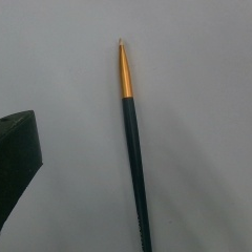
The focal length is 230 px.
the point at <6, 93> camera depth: 154 millimetres
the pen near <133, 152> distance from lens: 142 millimetres
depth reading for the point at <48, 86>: 154 millimetres
